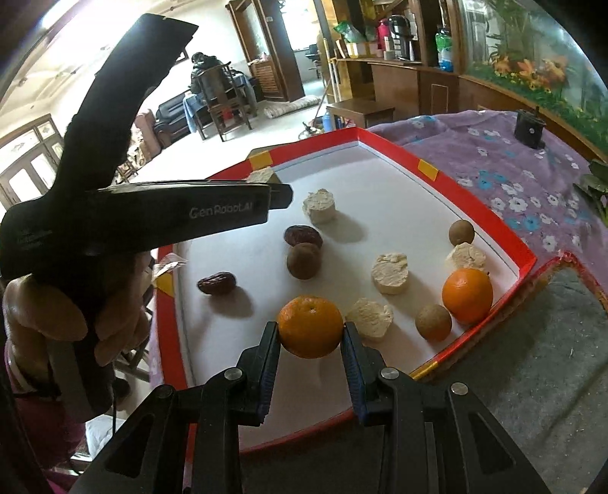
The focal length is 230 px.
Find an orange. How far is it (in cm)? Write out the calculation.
Pixel: (311, 327)
Edges: (277, 324), (342, 331)
Size in pixels = sqrt((342 - 277)^2 + (331 - 324)^2) = 65 px
True size ≈ 3.2 cm
Depth = focal length * true size / size in pixels = 230 * 3.2 / 65 = 11.3 cm
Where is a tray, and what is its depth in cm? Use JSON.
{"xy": [490, 224], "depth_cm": 14.6}
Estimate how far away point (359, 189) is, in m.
0.213
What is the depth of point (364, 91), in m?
1.569
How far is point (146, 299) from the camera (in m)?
0.591
